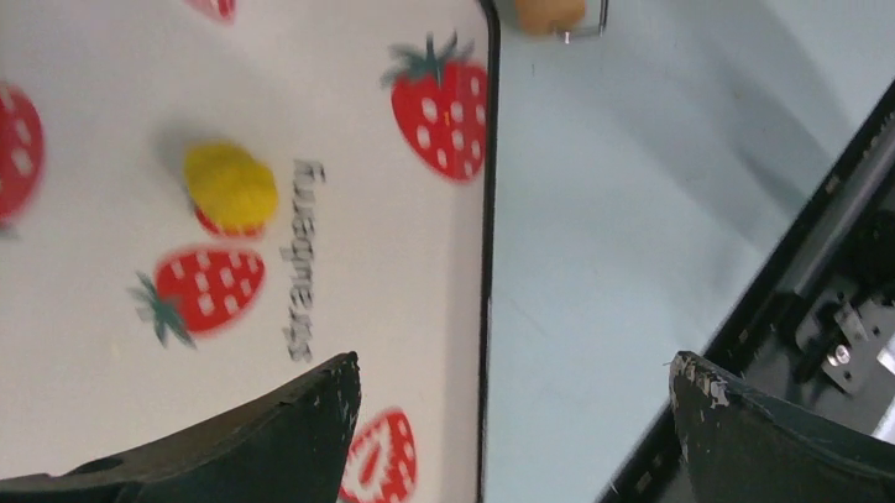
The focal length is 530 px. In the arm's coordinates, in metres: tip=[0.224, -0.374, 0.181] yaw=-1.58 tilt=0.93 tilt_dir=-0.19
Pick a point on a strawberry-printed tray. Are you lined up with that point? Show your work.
Strawberry-printed tray: at (167, 312)
Going straight down, the gripper lands at: (450, 340)
Offset right in the picture ≈ -0.148 m
Offset up in the picture ≈ 0.017 m
Picture right, in the arm's axes = (cos(yaw), sin(yaw)) = (cos(-1.58), sin(-1.58)) = (-0.009, -1.000)
Picture up, in the arm's axes = (-sin(yaw), cos(yaw)) = (1.000, -0.009)
Move = offset right × picture right + offset up × picture up = -0.148 × (-0.009, -1.000) + 0.017 × (1.000, -0.009) = (0.018, 0.148) m
Goal = tip + move = (0.224, -0.374) + (0.018, 0.148) = (0.242, -0.226) m
Distance to move = √(0.018² + 0.148²) = 0.149 m
Lined up (within 0.02 m)? 0.149 ≥ 0.02, so no
